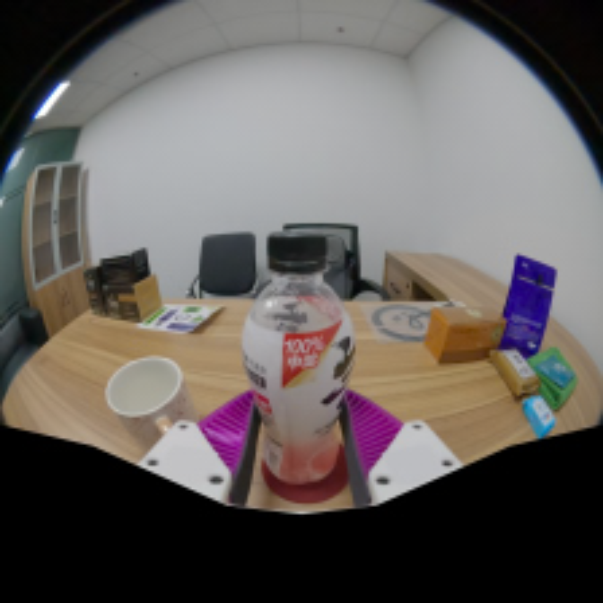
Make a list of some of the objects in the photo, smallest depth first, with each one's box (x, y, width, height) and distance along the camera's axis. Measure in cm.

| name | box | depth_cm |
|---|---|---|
| white mug | [105, 355, 94, 95] | 21.4 |
| wooden box | [425, 307, 81, 56] | 30.8 |
| black organizer box | [100, 248, 51, 37] | 43.5 |
| wooden box | [102, 275, 60, 48] | 45.2 |
| wooden cabinet | [382, 253, 65, 49] | 102.3 |
| black office chair | [283, 223, 107, 79] | 113.5 |
| black office chair | [186, 232, 75, 67] | 138.6 |

